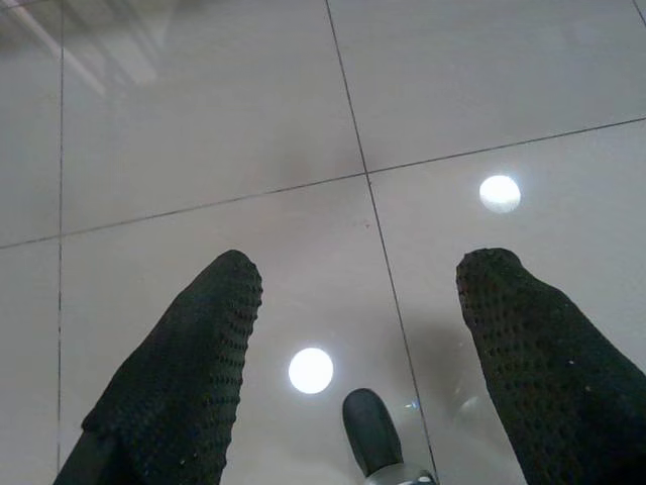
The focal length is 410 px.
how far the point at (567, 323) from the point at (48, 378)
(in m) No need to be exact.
Approximately 0.82 meters
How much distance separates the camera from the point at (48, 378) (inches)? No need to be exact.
Approximately 27 inches
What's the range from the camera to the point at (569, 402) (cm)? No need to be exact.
Approximately 6 centimeters
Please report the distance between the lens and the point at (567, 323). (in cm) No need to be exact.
Approximately 7 centimeters
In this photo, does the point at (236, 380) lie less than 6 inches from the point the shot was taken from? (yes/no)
Yes
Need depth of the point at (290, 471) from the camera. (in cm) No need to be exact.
Approximately 61 centimeters
